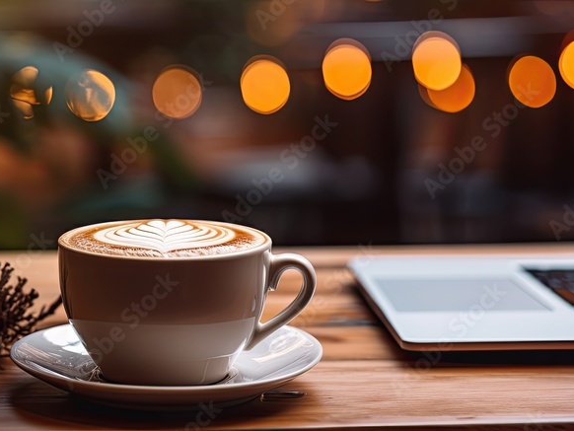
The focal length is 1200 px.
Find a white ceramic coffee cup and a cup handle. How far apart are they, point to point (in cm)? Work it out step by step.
White ceramic coffee cup: pixel (175, 307), depth ≈ 52.3 cm
Cup handle: pixel (296, 304), depth ≈ 56.1 cm
Gap across the image ≈ 5.6 cm
Depth gap = 56.1 - 52.3 = 3.8 cm
Straight-line distance = √(gap across the image² + depth gap²) = √(5.6² + 3.8²) = 6.8 cm
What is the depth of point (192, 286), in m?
0.523
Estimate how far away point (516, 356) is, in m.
0.605
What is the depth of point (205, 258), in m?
0.522
